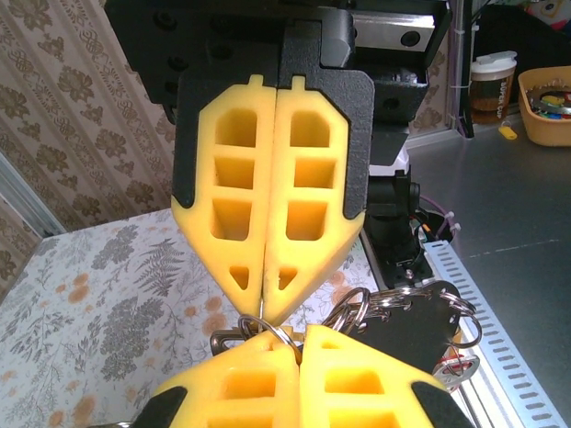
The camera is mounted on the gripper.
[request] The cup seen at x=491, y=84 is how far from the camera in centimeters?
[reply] About 73.2cm.
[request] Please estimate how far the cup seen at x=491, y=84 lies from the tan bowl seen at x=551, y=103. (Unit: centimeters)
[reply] ~14.0cm
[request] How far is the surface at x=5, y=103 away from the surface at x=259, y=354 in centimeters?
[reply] About 88.7cm, straight-line.
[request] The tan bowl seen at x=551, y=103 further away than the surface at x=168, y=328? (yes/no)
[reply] Yes.
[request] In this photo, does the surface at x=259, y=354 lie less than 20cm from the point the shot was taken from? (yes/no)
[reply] Yes.
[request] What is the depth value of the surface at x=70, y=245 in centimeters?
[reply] Looks like 80.5cm.
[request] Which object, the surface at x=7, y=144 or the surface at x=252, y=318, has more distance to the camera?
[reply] The surface at x=7, y=144, by depth.
